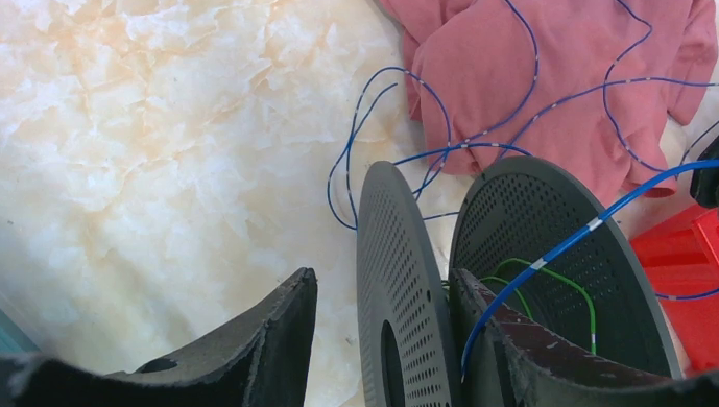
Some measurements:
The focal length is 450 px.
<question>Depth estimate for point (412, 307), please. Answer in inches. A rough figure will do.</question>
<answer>Roughly 6 in from the viewpoint.</answer>
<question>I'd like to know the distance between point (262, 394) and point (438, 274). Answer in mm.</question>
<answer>About 67 mm.</answer>
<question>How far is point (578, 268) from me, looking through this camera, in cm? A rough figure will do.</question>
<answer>17 cm from the camera.</answer>
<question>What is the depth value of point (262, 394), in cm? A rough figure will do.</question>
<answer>Depth: 8 cm.</answer>
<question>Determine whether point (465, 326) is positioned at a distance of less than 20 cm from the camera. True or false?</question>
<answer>True.</answer>
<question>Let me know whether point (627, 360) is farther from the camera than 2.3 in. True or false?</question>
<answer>True.</answer>
